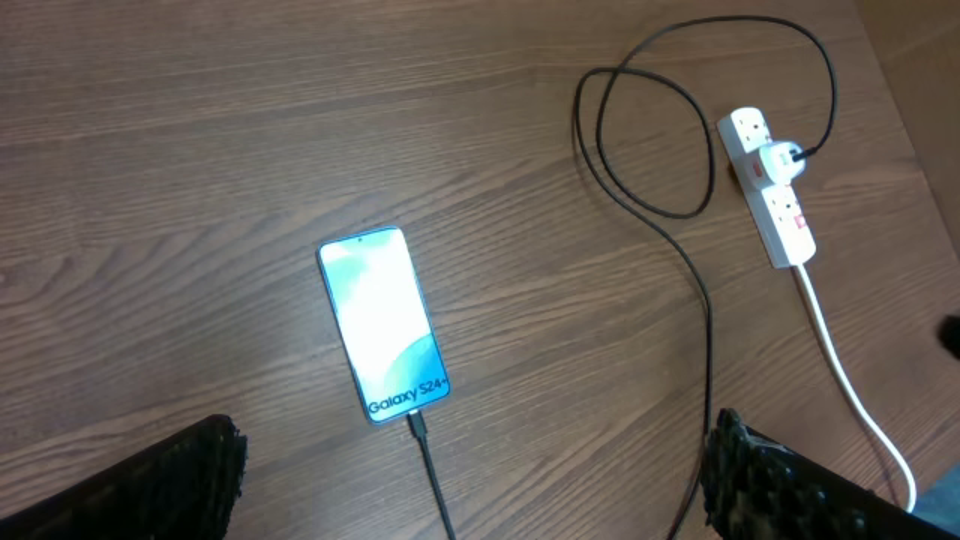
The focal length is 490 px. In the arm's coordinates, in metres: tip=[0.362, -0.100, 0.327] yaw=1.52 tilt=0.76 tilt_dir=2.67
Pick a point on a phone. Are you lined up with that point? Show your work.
Phone: pixel (375, 293)
Where the gripper would land if lowered vertically: (330, 393)
Offset right in the image ≈ 0.030 m
Offset up in the image ≈ 0.085 m
Image right, in the arm's axes = (cos(yaw), sin(yaw)) = (cos(1.52), sin(1.52)) = (0.051, 0.999)
Image up, in the arm's axes = (-sin(yaw), cos(yaw)) = (-0.999, 0.051)
Move = offset right × image right + offset up × image up = 0.030 × (0.051, 0.999) + 0.085 × (-0.999, 0.051) = (-0.083, 0.034) m
Target = tip + move = (0.362, -0.100) + (-0.083, 0.034) = (0.279, -0.066) m
Distance to move = √((-0.083)² + 0.034²) = 0.090 m
Lined up (within 0.02 m)? 0.090 ≥ 0.02, so no
